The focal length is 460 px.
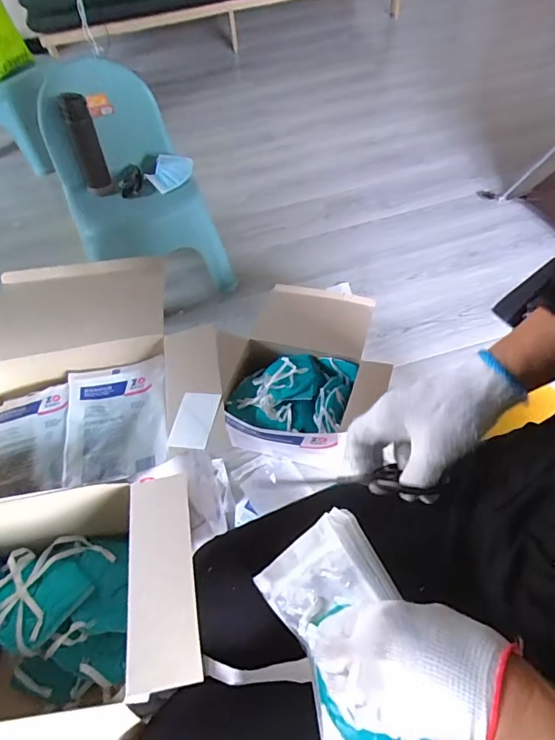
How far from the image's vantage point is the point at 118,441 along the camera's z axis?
578 millimetres

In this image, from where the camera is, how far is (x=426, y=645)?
0.282m

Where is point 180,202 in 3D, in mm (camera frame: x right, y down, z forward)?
(-279, -481, 1308)

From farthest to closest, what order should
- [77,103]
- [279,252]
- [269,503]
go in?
[279,252]
[77,103]
[269,503]

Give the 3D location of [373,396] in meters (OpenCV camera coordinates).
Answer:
(0.206, 0.056, 0.980)

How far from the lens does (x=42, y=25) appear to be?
7.048ft

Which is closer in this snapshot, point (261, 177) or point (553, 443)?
point (553, 443)

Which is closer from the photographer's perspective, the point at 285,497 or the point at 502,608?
the point at 502,608

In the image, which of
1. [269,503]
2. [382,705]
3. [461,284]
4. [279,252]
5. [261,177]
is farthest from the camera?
[261,177]

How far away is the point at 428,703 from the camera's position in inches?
10.70

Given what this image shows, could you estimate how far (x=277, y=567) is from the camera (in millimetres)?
409

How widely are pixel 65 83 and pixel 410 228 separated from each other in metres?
1.133

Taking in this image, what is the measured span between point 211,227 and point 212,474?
0.777 meters

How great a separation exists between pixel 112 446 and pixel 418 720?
1.420 feet

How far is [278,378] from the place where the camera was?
3.302 feet

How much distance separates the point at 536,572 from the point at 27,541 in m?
0.573

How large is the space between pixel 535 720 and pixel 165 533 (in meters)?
0.311

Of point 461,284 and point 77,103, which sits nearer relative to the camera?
point 77,103

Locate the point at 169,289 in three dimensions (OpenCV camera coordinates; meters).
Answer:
(-0.330, -0.244, 1.392)

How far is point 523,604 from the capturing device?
12.97 inches

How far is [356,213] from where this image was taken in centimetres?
166.7

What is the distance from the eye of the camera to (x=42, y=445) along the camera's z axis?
1.903 feet

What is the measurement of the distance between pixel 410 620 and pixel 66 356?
1.751ft
